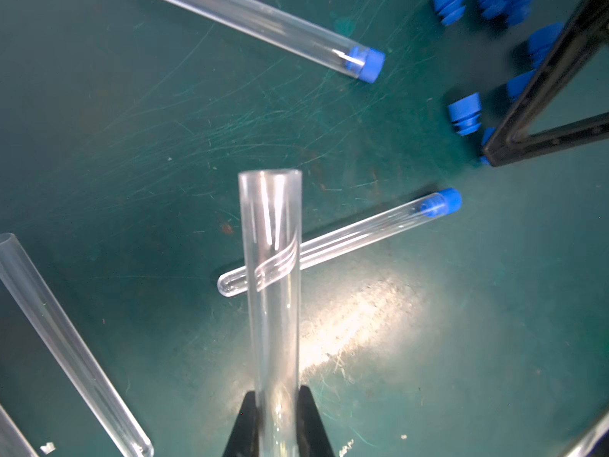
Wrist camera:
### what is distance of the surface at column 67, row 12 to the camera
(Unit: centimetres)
about 13.6 cm

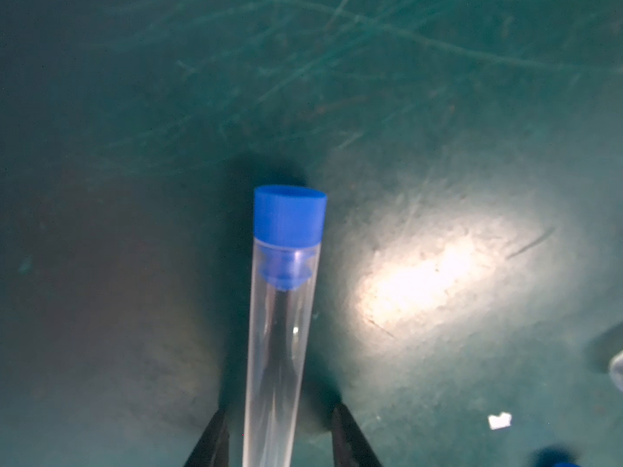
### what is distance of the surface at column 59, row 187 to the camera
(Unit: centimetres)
about 6.4 cm

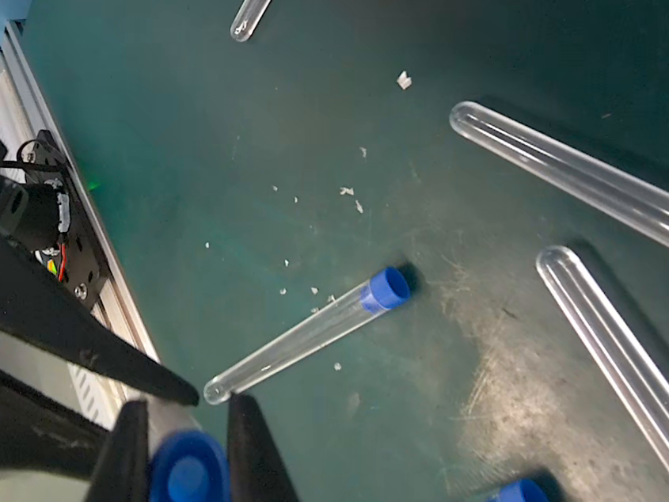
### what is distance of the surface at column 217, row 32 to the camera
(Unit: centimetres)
about 34.4 cm

